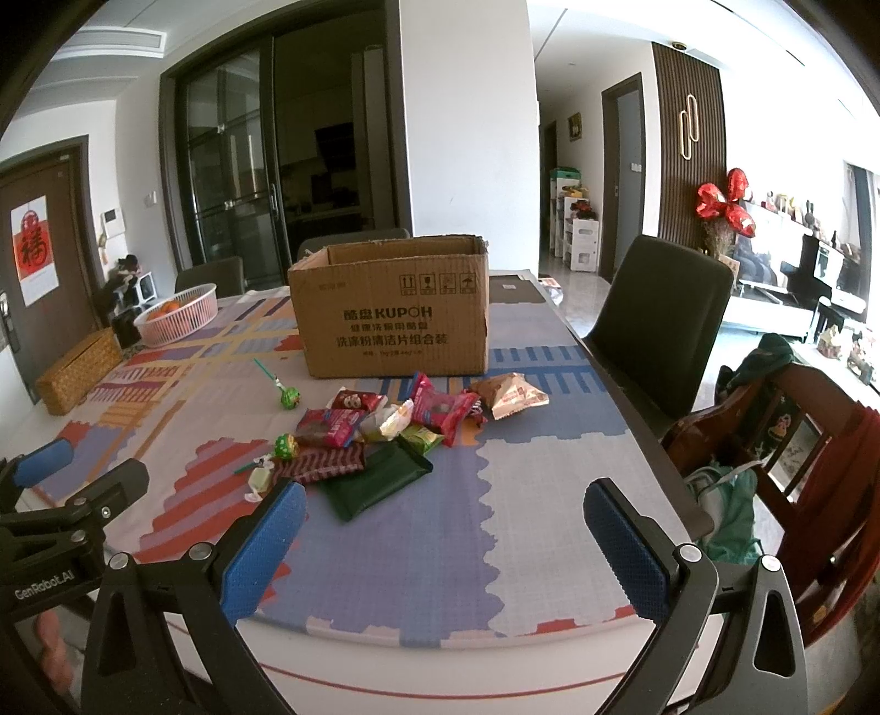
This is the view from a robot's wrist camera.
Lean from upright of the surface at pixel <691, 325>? 18 degrees
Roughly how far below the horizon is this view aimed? 29 degrees
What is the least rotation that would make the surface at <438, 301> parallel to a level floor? 89 degrees
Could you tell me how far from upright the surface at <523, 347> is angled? 90 degrees
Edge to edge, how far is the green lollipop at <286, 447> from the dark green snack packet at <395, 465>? 5 cm
